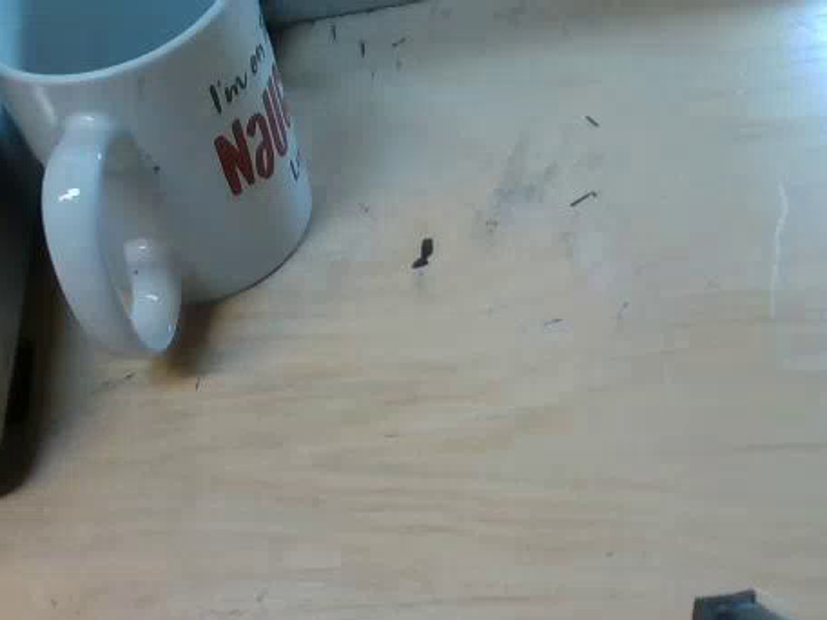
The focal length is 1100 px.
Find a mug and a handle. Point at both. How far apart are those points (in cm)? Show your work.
Mug: pixel (149, 104), depth ~ 30.5 cm
Handle: pixel (126, 303), depth ~ 33.5 cm
Offset in the image plane ~ 5.2 cm
Depth offset = 33.5 - 30.5 = 3.0 cm
Straight-line distance = sqrt(offset in the image plane**2 + depth offset**2) = sqrt(5.2**2 + 3.0**2) = 6.0 cm
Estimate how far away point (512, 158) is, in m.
0.382
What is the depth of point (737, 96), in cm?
37.7
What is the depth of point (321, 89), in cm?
42.1
